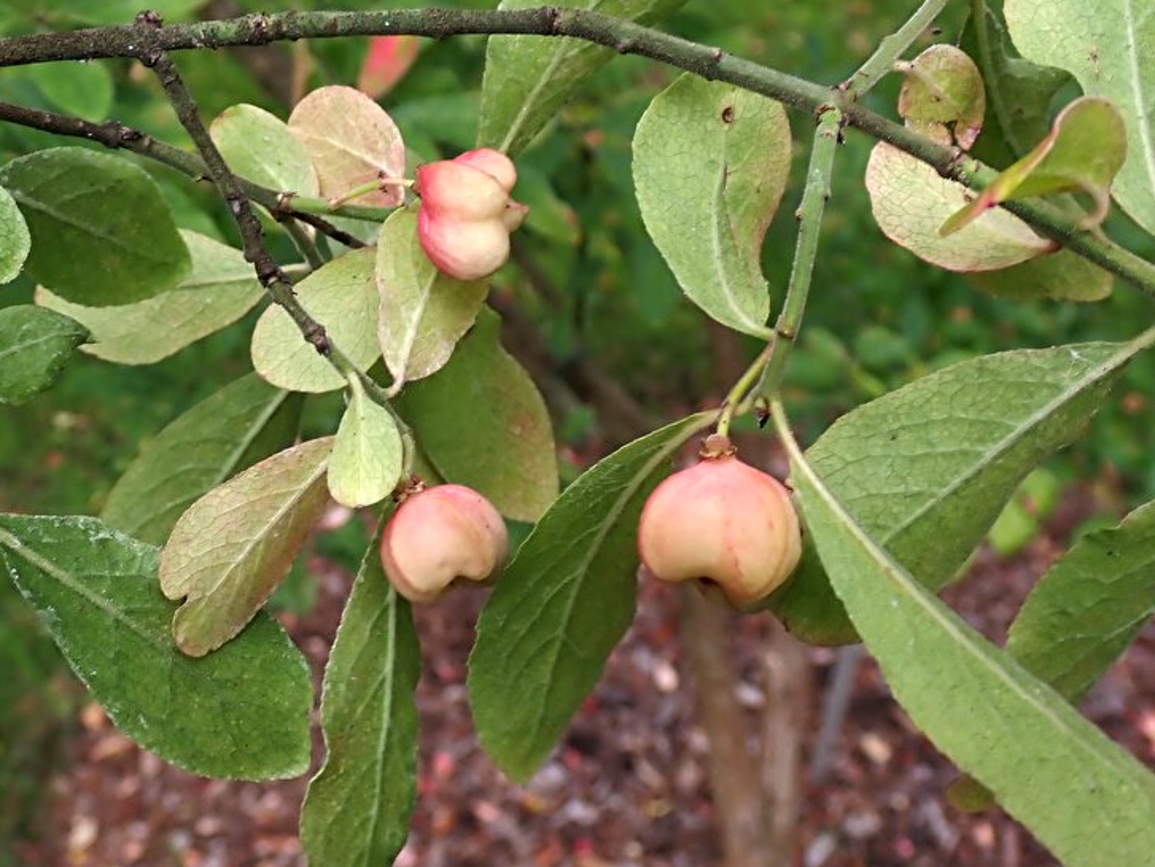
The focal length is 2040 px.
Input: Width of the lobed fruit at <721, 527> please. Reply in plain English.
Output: I'd estimate 0.6 inches.
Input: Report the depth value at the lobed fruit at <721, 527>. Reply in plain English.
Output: 6.9 inches, roughly.
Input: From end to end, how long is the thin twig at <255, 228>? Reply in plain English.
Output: It measures roughly 1.6 inches.
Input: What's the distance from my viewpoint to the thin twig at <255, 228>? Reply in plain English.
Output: The camera is 7.4 inches from the thin twig at <255, 228>.
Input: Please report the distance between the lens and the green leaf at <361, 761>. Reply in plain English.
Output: 7.5 inches, roughly.
